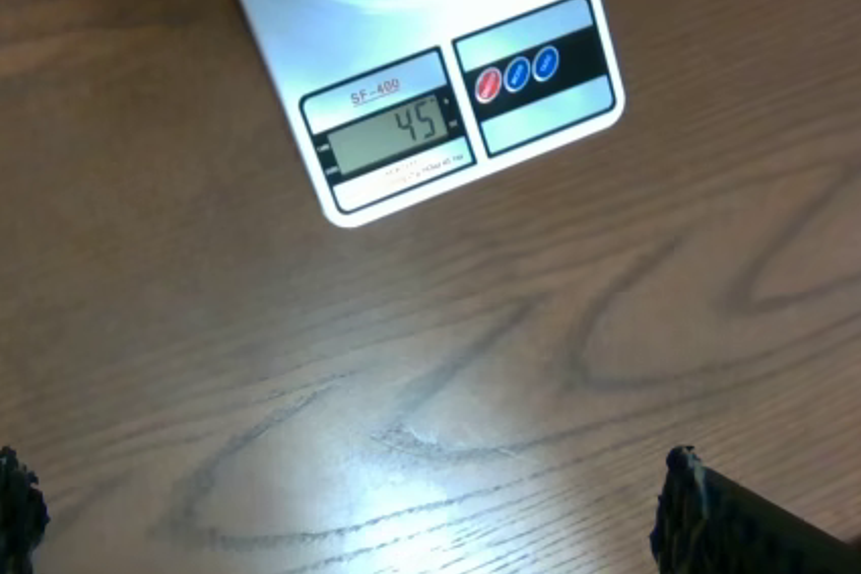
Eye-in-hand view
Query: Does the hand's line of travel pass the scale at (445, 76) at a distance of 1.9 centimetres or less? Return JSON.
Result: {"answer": false}
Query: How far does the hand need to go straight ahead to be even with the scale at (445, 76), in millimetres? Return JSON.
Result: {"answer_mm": 229}
